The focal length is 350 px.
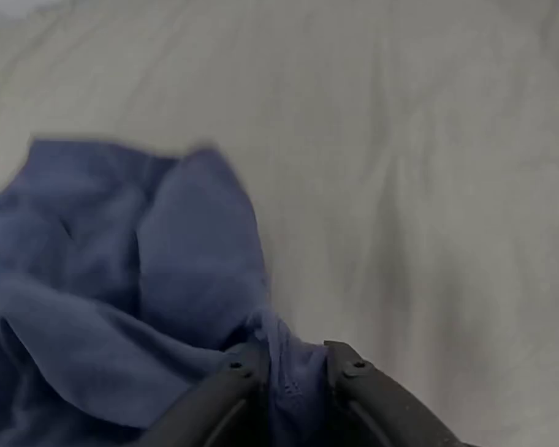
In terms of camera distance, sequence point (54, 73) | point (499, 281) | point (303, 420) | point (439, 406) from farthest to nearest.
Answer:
point (54, 73)
point (499, 281)
point (439, 406)
point (303, 420)

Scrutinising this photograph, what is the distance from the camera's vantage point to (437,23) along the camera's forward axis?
1.112 feet

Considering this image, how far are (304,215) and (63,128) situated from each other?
0.271m

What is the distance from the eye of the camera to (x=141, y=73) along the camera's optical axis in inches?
13.54

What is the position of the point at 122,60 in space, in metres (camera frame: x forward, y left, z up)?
(0.374, 0.198, 0.198)

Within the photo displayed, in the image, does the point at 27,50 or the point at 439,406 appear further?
the point at 27,50

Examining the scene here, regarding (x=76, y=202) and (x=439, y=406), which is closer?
(x=439, y=406)

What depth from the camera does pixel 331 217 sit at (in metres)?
0.212

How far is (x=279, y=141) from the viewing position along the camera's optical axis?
9.97 inches

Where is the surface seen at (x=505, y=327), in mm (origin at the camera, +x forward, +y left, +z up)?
(156, -120, -58)

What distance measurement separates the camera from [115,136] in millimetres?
285

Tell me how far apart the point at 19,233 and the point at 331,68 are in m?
0.293

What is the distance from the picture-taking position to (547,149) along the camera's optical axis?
212 millimetres

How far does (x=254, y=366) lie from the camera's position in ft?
0.305

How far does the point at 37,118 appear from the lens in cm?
32.8

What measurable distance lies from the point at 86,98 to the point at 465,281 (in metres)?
0.394

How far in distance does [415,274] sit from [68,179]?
0.249 m

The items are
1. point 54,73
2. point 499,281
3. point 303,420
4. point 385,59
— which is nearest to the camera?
point 303,420

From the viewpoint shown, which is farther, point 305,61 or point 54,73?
point 54,73

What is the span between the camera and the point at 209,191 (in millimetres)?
202

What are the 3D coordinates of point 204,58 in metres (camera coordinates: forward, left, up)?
(0.343, 0.084, 0.176)

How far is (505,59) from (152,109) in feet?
1.175

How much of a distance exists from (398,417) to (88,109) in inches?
14.81
